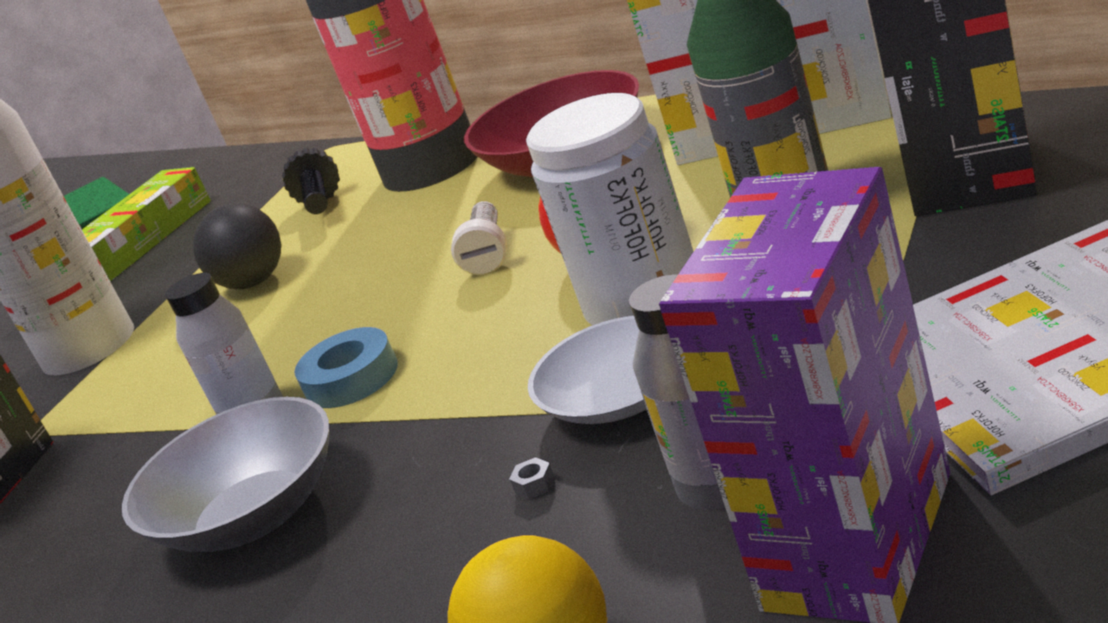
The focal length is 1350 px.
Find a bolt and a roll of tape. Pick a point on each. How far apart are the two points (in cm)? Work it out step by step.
Bolt: pixel (311, 178), depth: about 112.5 cm
Roll of tape: pixel (346, 367), depth: about 84.5 cm
Gap across the image: about 16.3 cm
Depth gap = 112.5 - 84.5 = 28.0 cm
Total distance = sqrt(gap across the image^2 + depth gap^2) = sqrt(16.3^2 + 28.0^2) = 32.4 cm
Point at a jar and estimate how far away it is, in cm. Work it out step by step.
Pixel: (608, 201)
Edges: (551, 226), (673, 185)
Size in the image = sqrt((673 - 551)^2 + (226 - 185)^2) = 129 px
Real size: about 7.4 cm
Depth = focal length * real size / size in the image = 1350 * 7.4 / 129 = 77.4 cm
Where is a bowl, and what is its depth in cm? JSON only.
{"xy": [590, 375], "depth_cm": 77.3}
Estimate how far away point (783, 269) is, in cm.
49.2
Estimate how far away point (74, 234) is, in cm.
100.6
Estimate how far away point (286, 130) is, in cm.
181.3
